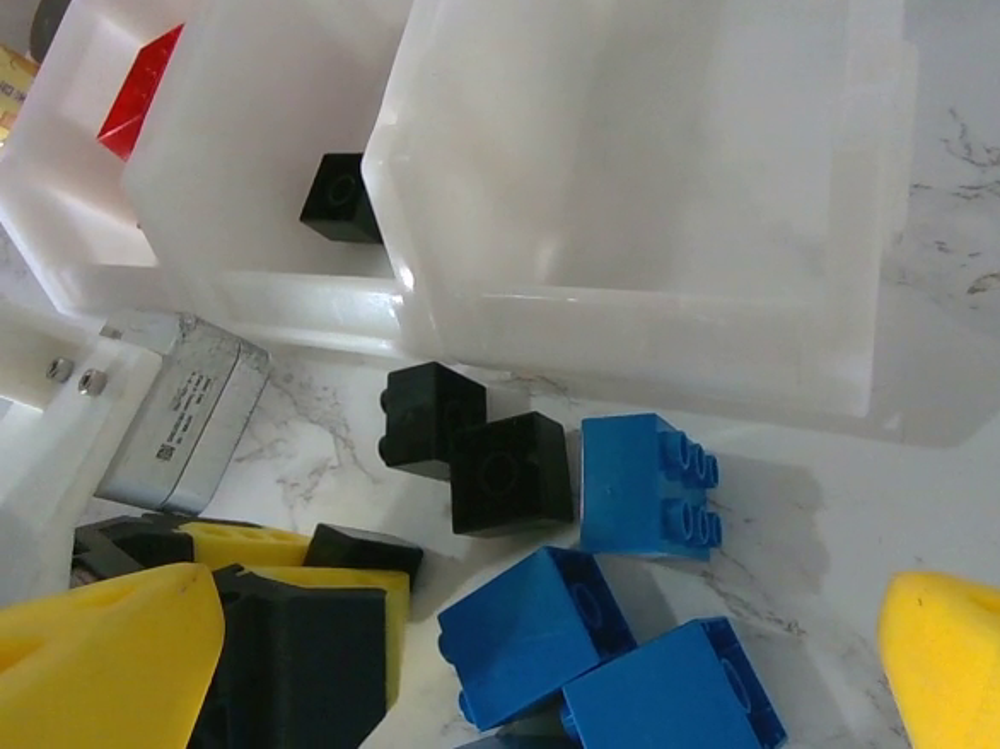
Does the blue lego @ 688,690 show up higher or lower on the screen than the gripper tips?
lower

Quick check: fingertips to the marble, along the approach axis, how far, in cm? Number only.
7.0

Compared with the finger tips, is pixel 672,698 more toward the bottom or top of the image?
bottom

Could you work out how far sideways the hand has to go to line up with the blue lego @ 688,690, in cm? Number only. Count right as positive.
+3.1

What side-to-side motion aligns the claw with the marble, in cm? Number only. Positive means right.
+10.4

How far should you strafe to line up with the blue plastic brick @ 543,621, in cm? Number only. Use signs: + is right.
-0.2

